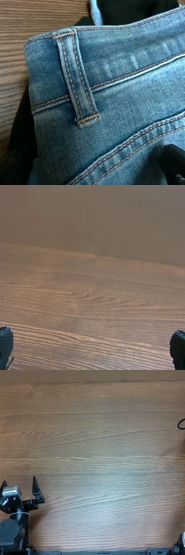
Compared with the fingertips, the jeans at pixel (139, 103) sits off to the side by 2.4 centimeters right.
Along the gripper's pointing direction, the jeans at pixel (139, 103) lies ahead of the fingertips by 1.1 centimeters.
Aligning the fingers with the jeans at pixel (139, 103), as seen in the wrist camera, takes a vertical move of 2.7 centimeters up.
